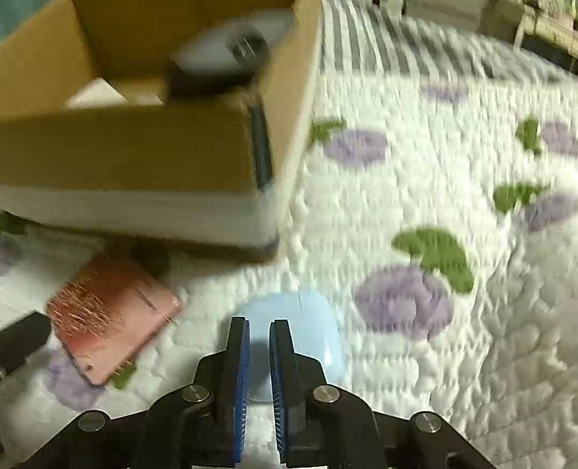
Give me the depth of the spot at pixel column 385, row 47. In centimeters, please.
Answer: 30.6
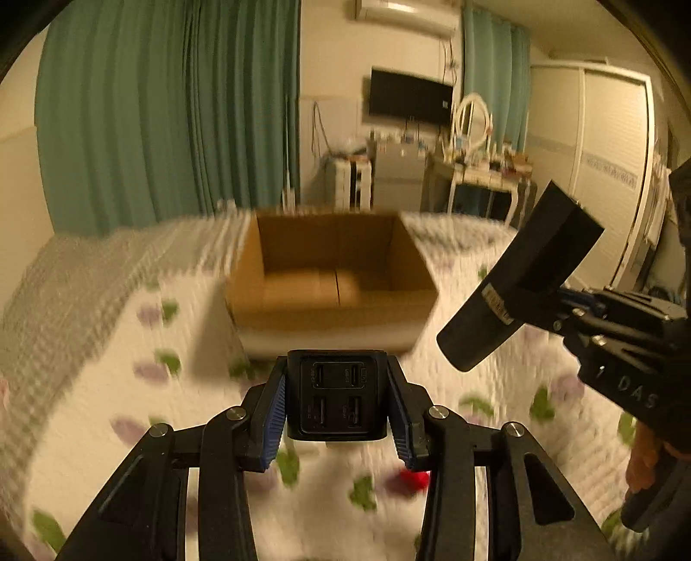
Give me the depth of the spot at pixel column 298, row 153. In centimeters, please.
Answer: 194.1
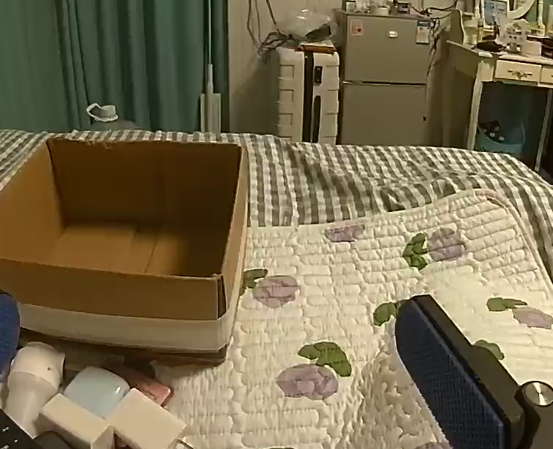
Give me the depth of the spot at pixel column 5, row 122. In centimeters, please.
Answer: 162.5
